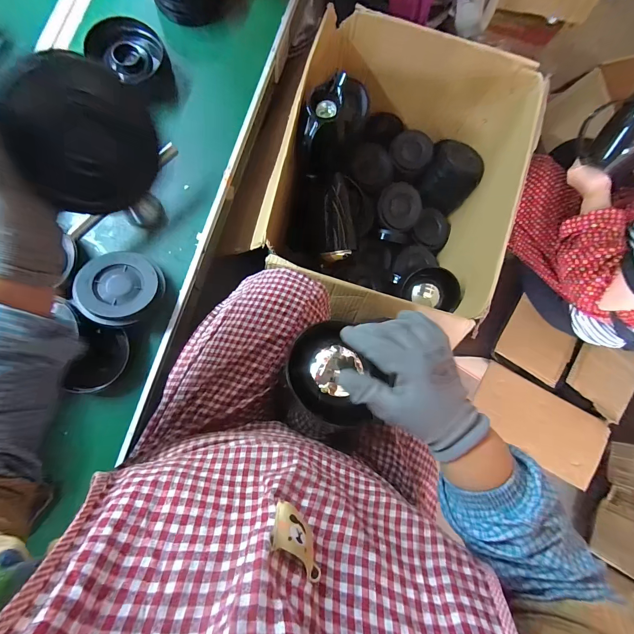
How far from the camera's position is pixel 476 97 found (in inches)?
31.94

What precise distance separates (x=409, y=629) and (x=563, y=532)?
0.170 meters

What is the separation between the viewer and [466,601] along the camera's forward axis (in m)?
0.202

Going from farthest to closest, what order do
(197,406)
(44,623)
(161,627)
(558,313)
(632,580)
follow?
1. (632,580)
2. (558,313)
3. (197,406)
4. (161,627)
5. (44,623)

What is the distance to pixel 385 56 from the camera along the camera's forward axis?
0.771 meters

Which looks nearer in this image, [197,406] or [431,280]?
[197,406]

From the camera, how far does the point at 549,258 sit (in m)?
0.873

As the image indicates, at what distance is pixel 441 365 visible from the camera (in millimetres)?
281

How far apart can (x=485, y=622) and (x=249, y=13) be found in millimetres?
923

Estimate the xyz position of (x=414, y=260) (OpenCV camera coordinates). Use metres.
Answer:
(0.267, -0.152, 0.859)

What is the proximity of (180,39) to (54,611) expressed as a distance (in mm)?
800

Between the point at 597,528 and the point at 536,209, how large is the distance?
1185mm

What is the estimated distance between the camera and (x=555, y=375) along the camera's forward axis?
3.153 ft

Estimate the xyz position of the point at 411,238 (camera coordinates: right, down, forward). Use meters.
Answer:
(0.265, -0.219, 0.888)

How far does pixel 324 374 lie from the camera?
0.378 m

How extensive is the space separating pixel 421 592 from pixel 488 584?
5.4 centimetres

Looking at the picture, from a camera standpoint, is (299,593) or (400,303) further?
(400,303)

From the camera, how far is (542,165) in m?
0.881

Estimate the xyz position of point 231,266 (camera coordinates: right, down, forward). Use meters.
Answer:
(-0.202, -0.116, 0.727)

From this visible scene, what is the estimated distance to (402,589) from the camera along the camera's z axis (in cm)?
20.7

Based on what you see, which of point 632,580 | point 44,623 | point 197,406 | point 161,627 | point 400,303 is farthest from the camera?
point 632,580

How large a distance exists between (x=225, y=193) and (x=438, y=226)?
0.636 meters

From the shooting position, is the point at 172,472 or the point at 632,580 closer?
the point at 172,472
